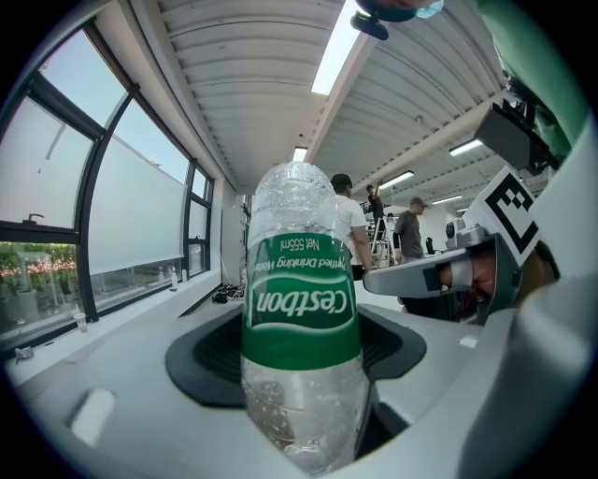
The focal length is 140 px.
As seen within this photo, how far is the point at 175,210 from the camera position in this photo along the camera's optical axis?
178.3 centimetres

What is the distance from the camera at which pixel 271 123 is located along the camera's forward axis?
183.1cm

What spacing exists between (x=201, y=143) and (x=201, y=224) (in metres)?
1.590

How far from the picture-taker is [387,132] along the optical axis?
6.079 ft

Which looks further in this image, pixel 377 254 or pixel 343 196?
pixel 377 254

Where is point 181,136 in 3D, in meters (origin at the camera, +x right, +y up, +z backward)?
(-1.698, 1.481, -1.445)

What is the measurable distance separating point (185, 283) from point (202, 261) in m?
1.008

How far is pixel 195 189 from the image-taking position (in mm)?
2432

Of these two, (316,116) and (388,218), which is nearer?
(316,116)

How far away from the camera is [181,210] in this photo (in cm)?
195.6

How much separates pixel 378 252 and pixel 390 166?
2.890 m

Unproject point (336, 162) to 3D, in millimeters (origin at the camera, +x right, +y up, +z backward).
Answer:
(905, 1756, -3020)

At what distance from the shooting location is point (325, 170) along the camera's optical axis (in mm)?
3445

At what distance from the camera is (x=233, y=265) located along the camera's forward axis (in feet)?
9.816

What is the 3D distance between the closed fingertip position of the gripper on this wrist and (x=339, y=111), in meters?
2.446

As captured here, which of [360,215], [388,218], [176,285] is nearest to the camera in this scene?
[360,215]

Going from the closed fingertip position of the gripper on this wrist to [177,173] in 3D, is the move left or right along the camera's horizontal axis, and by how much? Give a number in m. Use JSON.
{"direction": "left", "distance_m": 1.947}

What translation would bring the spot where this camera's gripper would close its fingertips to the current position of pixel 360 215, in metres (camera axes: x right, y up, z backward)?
(0.461, 0.218, -0.901)

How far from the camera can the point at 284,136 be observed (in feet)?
7.072

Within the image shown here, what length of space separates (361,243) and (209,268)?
322.0 centimetres

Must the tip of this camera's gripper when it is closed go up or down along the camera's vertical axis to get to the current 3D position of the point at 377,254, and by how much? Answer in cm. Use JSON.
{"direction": "down", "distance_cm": 55.7}

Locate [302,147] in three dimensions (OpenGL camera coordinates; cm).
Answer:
(6.7, 143.4, -203.0)

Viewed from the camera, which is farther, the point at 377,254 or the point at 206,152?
the point at 377,254

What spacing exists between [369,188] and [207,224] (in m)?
4.258

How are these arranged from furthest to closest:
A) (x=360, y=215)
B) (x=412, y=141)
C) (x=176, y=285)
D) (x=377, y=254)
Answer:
(x=377, y=254) → (x=412, y=141) → (x=176, y=285) → (x=360, y=215)

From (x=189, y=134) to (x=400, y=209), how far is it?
6.993 metres

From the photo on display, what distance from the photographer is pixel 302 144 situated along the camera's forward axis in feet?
7.831
